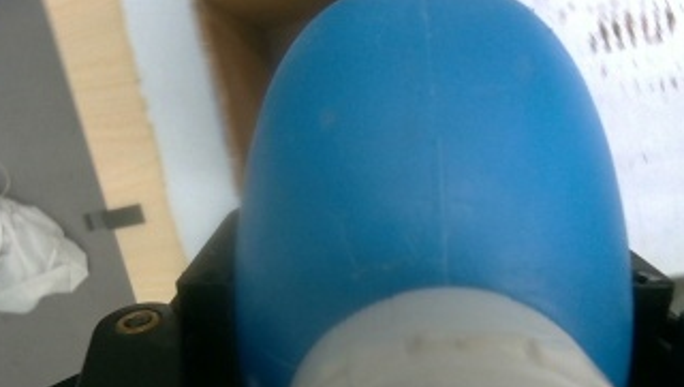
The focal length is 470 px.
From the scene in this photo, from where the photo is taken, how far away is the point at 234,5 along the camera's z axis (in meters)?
0.318

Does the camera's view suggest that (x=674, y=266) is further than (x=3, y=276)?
No

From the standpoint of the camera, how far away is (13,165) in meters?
1.218

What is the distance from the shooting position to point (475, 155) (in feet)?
0.226

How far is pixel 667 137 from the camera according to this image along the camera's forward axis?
416 millimetres

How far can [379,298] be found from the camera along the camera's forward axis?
66 mm

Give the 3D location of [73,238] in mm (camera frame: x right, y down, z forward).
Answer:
(-711, 120, 1243)

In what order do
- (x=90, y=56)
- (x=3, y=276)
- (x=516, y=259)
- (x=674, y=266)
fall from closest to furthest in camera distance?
1. (x=516, y=259)
2. (x=674, y=266)
3. (x=90, y=56)
4. (x=3, y=276)

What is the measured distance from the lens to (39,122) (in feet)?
3.910

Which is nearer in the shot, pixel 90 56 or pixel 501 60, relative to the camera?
pixel 501 60

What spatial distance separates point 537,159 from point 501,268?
0.058 ft

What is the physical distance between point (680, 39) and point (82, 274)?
134.6 cm

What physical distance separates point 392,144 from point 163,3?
0.454 meters

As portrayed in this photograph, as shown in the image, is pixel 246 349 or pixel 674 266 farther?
pixel 674 266

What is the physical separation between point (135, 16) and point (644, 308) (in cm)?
49.3

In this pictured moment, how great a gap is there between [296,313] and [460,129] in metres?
0.037

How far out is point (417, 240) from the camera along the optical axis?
0.067 meters

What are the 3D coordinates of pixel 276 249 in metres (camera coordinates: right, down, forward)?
(-0.010, 0.009, 0.074)

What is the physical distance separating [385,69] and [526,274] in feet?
0.125

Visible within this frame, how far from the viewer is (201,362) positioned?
80 mm

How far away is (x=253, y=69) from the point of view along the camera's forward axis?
36.7 centimetres

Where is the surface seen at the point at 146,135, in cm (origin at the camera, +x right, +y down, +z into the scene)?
(-20.1, -5.9, 48.7)

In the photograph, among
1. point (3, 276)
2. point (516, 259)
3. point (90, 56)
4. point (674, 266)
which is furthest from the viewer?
point (3, 276)
